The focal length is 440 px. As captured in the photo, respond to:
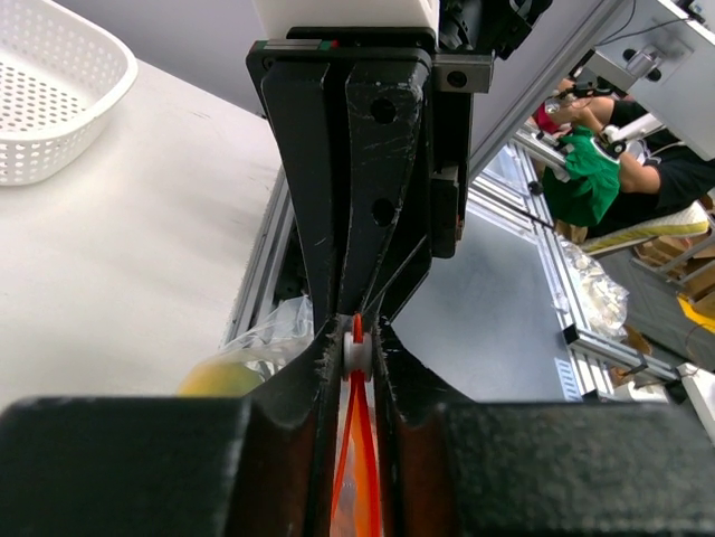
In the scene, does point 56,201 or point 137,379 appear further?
point 56,201

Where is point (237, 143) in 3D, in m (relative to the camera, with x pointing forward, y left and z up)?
(0.626, 0.178, 0.184)

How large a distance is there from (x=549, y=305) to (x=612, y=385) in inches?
6.40

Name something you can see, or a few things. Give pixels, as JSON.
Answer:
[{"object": "red-orange zipper", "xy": [360, 448]}]

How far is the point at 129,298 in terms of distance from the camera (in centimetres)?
41.0

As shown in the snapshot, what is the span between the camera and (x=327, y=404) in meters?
0.09

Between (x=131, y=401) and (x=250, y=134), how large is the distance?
0.67 meters

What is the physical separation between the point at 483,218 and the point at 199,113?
53.6 centimetres

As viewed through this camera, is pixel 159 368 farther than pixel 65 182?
No

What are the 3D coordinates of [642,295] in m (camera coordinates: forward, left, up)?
(3.472, -2.260, -0.191)

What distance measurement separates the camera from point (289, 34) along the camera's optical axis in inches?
5.72

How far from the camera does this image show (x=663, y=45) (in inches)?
31.86

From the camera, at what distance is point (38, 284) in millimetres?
377

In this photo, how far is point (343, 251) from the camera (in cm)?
16.0

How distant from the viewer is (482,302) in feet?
2.23

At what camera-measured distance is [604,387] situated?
0.70 metres

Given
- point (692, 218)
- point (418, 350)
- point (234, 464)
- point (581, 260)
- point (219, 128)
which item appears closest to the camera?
point (234, 464)

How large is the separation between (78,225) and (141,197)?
76mm
